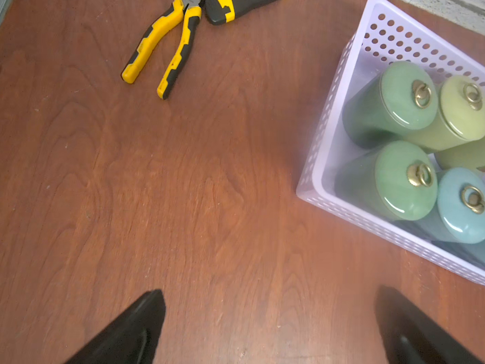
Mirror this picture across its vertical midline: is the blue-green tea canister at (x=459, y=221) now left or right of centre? left
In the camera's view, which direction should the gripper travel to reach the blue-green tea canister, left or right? right
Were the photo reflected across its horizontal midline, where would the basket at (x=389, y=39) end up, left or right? right
